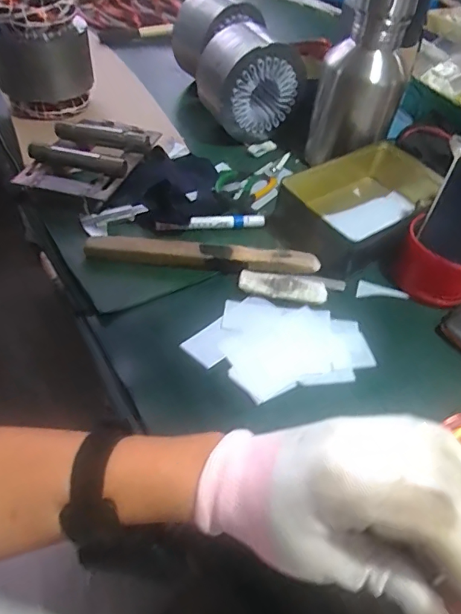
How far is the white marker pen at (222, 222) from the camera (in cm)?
62.1
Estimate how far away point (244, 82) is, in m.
0.716
